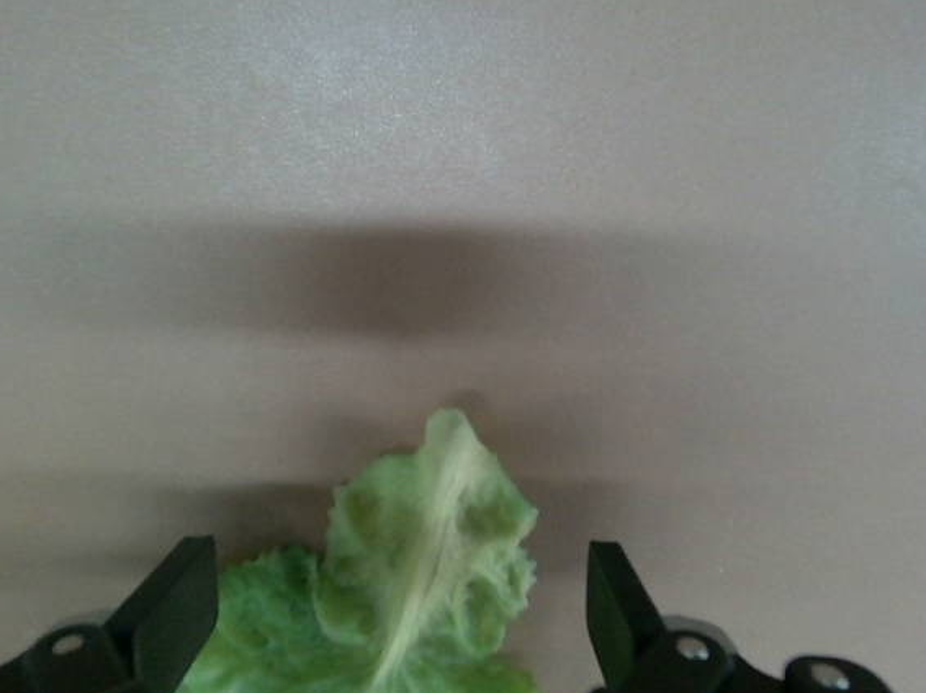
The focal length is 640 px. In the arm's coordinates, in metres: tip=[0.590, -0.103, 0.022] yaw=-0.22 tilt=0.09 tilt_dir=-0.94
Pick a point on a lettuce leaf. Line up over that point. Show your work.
Lettuce leaf: pixel (413, 602)
Where the gripper would land: (406, 533)
Offset right in the picture ≈ 0.001 m
Offset up in the picture ≈ -0.021 m
Picture right, in the arm's axes = (cos(yaw), sin(yaw)) = (cos(-0.22), sin(-0.22)) = (0.976, -0.218)
Picture up, in the arm's axes = (-sin(yaw), cos(yaw)) = (0.218, 0.976)
Move = offset right × picture right + offset up × picture up = 0.001 × (0.976, -0.218) + (-0.021) × (0.218, 0.976) = (-0.004, -0.021) m
Target = tip + move = (0.590, -0.103) + (-0.004, -0.021) = (0.586, -0.124) m
Distance to move = √((-0.004)² + (-0.021)²) = 0.021 m
Lined up before moving (within 0.02 m)? 0.021 ≥ 0.02, so no
